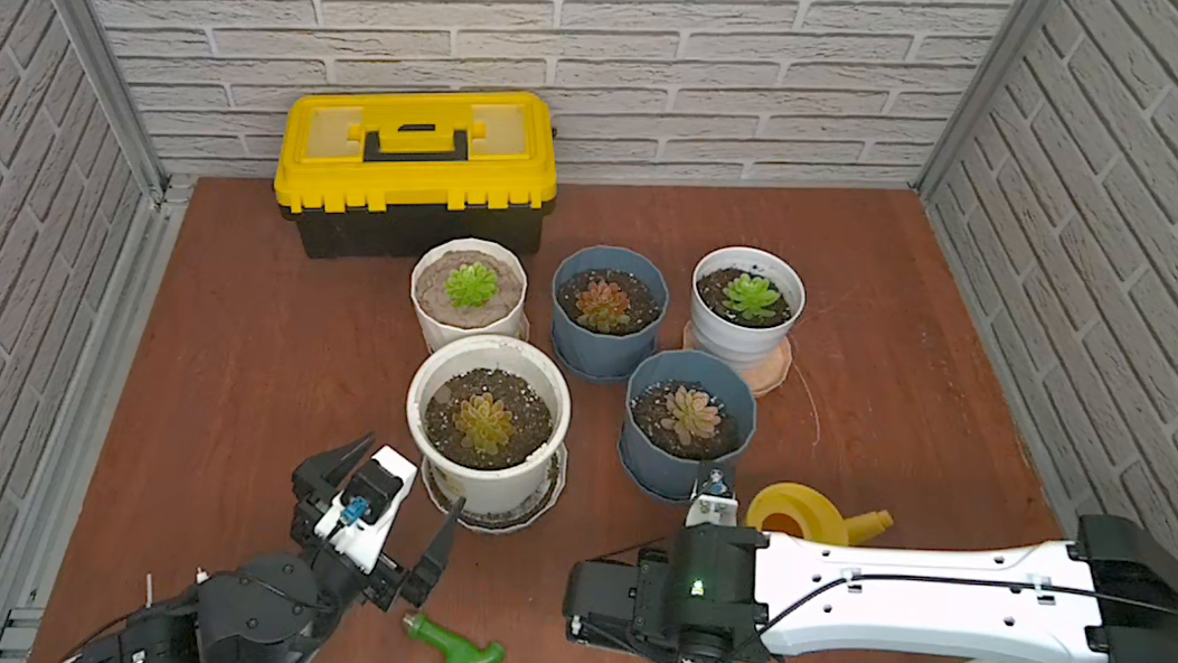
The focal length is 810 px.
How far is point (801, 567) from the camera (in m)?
0.51
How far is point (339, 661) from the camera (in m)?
0.82
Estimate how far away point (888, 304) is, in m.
1.10
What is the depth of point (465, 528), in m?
0.88
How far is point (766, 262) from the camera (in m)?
1.00
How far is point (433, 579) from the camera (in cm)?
61.7
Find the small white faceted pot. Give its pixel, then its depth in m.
(460, 288), 0.949 m
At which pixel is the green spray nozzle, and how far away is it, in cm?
(462, 661), 79.7 cm
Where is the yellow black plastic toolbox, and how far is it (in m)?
(389, 185), 1.018 m
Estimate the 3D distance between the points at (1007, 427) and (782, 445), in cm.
27.9
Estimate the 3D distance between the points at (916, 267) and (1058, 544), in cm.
75.3
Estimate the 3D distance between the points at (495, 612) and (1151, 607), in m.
0.58
